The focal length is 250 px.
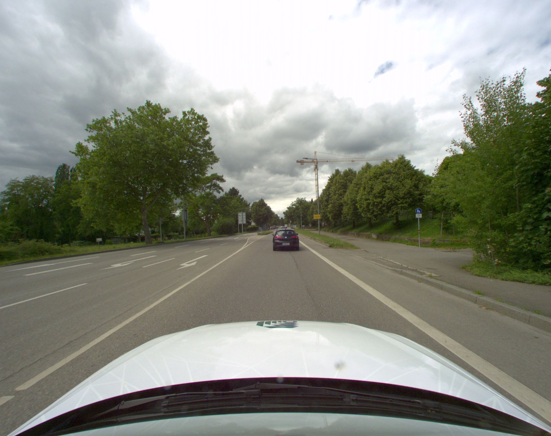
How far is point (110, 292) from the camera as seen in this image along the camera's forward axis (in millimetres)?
6061

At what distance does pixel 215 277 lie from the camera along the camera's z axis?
7.63m

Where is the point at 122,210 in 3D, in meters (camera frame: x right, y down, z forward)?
(-15.72, -0.71, 25.30)

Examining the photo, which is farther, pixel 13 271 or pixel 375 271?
pixel 13 271

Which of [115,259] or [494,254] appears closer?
[494,254]

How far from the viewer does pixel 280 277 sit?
7.46 metres

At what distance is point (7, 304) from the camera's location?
522 cm

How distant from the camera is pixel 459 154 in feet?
27.4

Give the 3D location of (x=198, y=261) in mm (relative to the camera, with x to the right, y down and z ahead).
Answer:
(-3619, 2031, 11510)

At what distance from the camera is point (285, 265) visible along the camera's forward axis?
9.91 metres

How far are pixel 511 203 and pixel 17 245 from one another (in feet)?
91.7

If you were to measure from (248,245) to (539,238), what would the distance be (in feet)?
56.1

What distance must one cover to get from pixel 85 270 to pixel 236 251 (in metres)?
8.04

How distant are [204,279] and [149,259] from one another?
7157mm

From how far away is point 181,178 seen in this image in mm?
27172

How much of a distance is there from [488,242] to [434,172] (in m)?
2.71

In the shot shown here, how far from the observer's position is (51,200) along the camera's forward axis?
3104 inches

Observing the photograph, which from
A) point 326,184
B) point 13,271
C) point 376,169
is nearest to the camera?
point 13,271

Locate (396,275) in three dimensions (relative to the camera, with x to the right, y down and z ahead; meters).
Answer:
(3.70, 1.75, 7.59)

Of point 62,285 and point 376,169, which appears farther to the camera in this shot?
point 376,169

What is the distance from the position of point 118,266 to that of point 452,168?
42.7 ft

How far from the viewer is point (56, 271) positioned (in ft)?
30.7

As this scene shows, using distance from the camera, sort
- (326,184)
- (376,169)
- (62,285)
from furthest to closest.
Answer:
(326,184), (376,169), (62,285)
